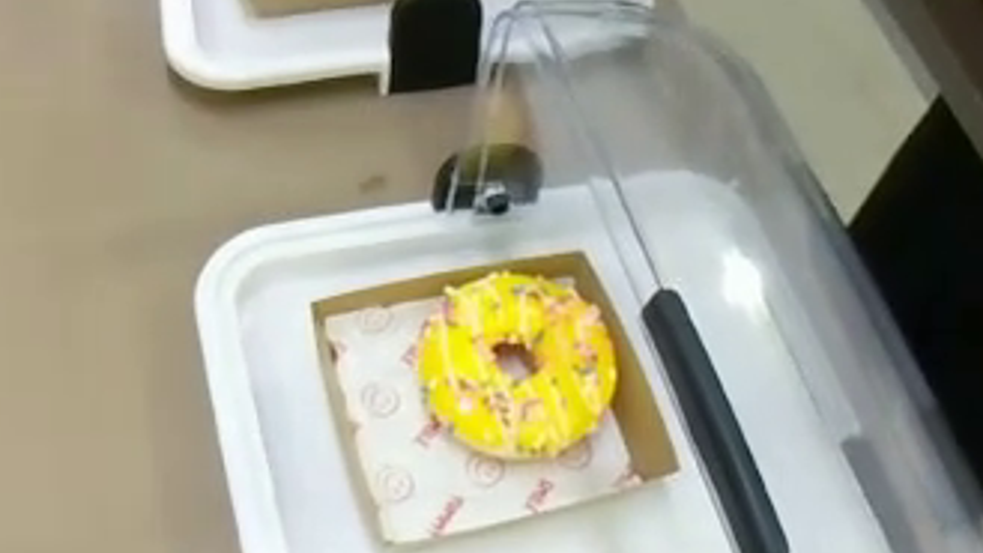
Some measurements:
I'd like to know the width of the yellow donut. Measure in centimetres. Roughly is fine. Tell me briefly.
About 9 centimeters across.

